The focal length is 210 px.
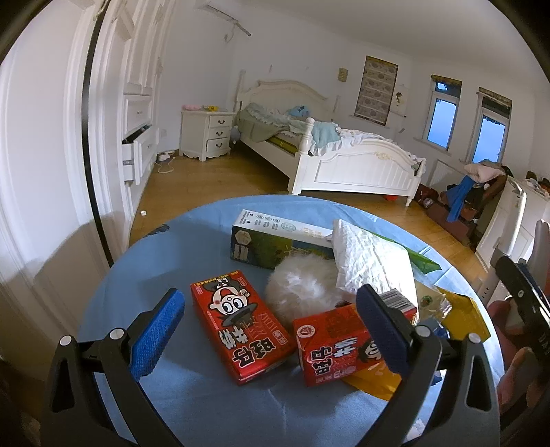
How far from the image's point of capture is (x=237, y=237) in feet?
0.718

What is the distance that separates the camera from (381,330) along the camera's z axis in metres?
0.074

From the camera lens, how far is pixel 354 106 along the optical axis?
3.401 metres

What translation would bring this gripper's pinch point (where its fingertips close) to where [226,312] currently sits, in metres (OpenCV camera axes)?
(-0.031, 0.025, 0.013)

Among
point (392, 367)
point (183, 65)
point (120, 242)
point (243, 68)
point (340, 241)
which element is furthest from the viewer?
point (243, 68)

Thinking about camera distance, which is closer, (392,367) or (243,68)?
(392,367)

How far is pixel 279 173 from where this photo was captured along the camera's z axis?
2292mm

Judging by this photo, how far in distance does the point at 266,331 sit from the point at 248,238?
0.339ft

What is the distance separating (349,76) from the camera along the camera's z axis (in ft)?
9.918

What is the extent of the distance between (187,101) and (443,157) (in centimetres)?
392.0

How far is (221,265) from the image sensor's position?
22.8 centimetres

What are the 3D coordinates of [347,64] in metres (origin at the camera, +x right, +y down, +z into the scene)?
(1.460, -3.117, 2.891)

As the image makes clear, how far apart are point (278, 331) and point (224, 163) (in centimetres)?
240.3

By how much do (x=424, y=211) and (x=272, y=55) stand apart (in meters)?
3.291

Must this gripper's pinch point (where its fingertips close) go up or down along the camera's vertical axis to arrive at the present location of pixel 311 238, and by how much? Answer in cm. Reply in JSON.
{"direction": "up", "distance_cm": 2.6}

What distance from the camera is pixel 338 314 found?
0.127 meters

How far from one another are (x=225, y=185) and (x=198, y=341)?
5.830ft

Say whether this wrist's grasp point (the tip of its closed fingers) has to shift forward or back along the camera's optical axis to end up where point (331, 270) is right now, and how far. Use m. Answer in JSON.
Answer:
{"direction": "forward", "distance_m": 0.040}

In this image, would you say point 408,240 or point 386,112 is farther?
point 386,112

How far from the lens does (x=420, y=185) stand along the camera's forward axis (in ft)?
8.850

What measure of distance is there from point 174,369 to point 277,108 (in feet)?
11.697

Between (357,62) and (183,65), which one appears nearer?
(183,65)

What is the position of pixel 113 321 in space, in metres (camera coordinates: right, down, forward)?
(-0.136, 0.080, 0.135)

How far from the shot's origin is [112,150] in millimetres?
606

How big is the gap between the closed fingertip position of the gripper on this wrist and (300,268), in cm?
5.0

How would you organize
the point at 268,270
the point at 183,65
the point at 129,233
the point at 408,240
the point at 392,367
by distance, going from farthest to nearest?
the point at 183,65, the point at 129,233, the point at 408,240, the point at 268,270, the point at 392,367

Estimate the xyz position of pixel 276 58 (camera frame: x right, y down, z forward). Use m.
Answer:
(0.104, -2.709, 2.556)
